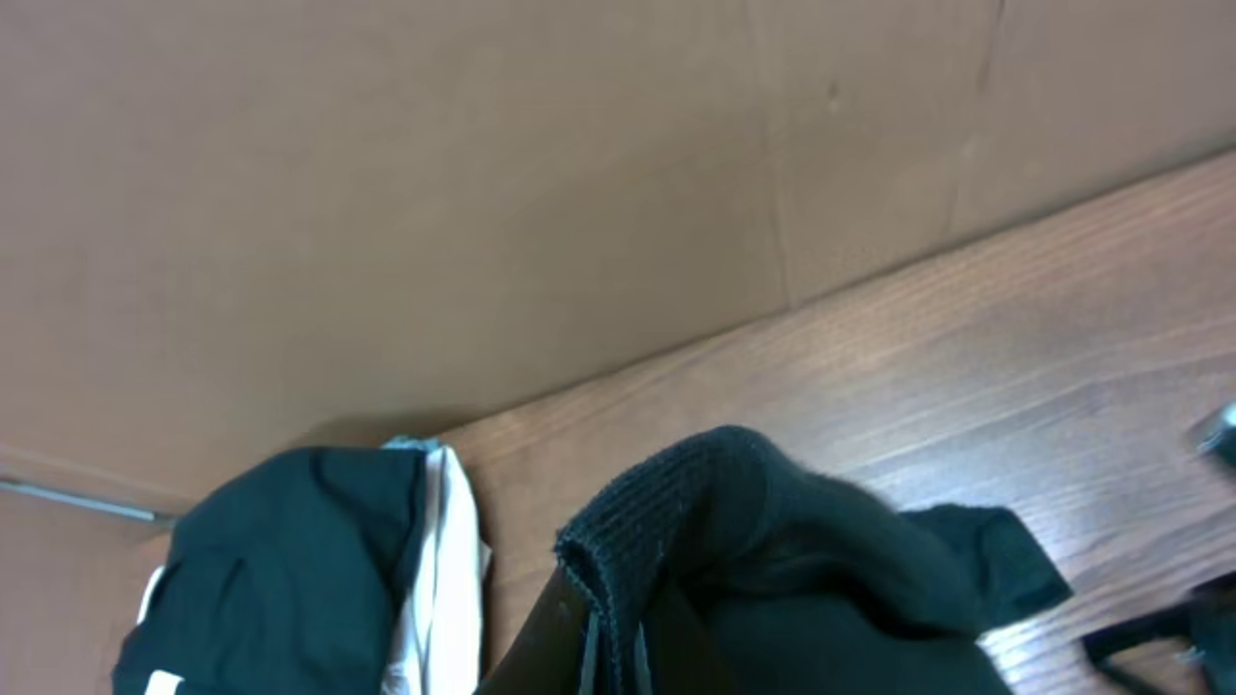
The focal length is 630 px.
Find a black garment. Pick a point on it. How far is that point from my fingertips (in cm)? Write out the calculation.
Where the fingertips would meet: at (613, 571), depth ≈ 9.5 cm
Black garment: at (277, 601), depth ≈ 42.3 cm
Forward = object depth − fingertip depth = 42.3 − 9.5 = 32.8 cm
Right of the fingertips ≈ -23.2 cm
Down from the fingertips ≈ 13.8 cm
Distance = √(forward² + right² + down²) = √(32.8² + (-23.2)² + 13.8²) = 42.5 cm
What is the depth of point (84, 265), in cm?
36.6
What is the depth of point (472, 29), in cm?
28.9
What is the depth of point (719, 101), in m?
0.357
